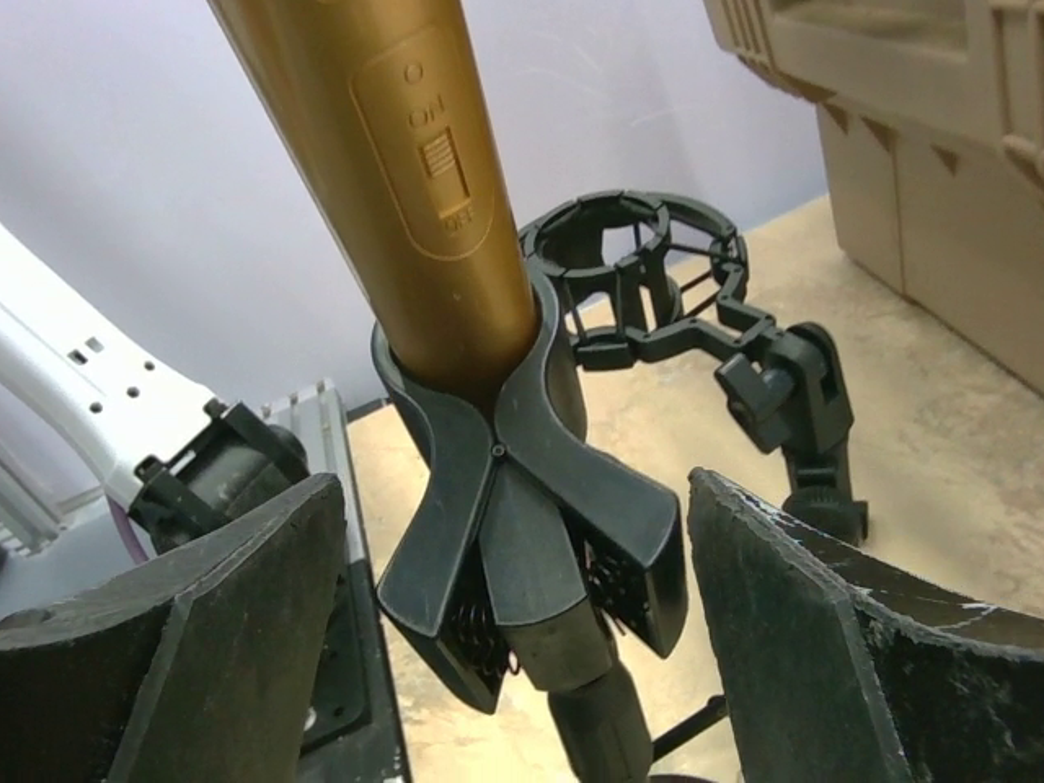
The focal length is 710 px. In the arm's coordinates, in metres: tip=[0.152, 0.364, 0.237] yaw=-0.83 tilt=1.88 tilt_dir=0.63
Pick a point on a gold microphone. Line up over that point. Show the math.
Gold microphone: at (358, 64)
Spot straight below the gripper: (508, 526)
Gap right in the image ~ 0.009 m (measured in the arm's xy plane; from this camera angle, the point appears left of the landing spot)
Gap up in the image ~ -0.006 m (measured in the arm's xy plane; from this camera angle, the point appears above the landing spot)
Image right, in the arm's axes = (cos(yaw), sin(yaw)) = (cos(-0.83), sin(-0.83)) = (0.675, -0.738)
Image up, in the arm's axes = (-sin(yaw), cos(yaw)) = (0.738, 0.675)
Move = gap right * image right + gap up * image up = 0.009 * (0.675, -0.738) + (-0.006) * (0.738, 0.675) = (0.002, -0.011) m
New position = tip + move = (0.152, 0.364) + (0.002, -0.011) = (0.154, 0.353) m
Distance to move = sqrt(0.002**2 + (-0.011)**2) = 0.011 m
Lined up before moving (within 0.02 m)? 0.011 < 0.02, so yes
